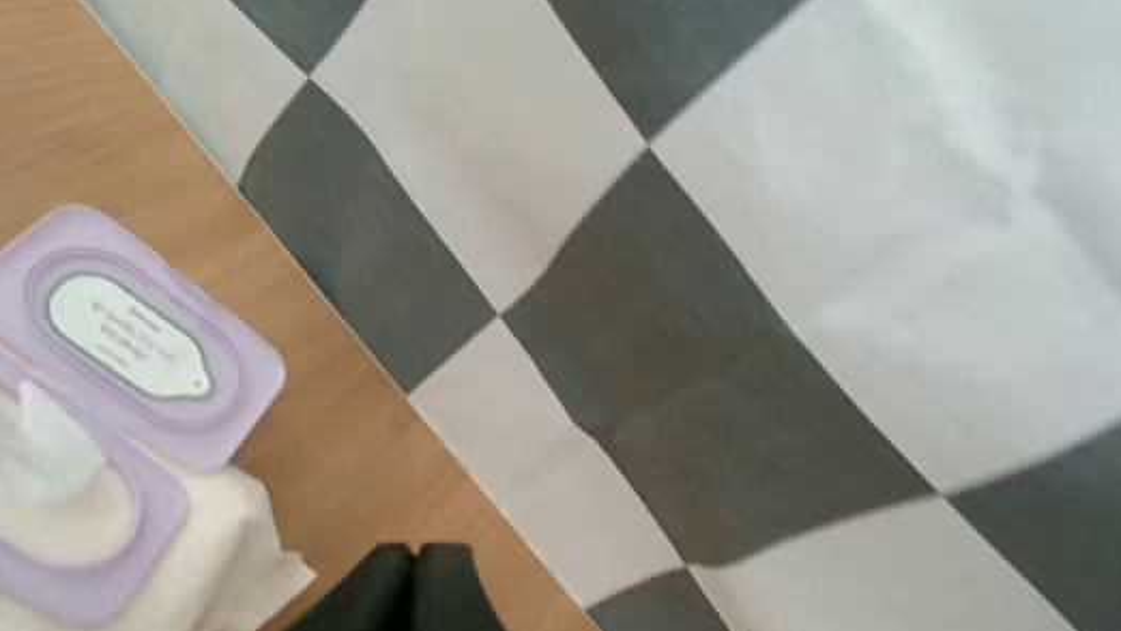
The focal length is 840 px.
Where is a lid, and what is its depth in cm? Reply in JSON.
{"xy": [80, 299], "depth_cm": 31.6}
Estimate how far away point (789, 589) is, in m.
0.36
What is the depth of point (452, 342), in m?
0.44
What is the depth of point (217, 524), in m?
0.30
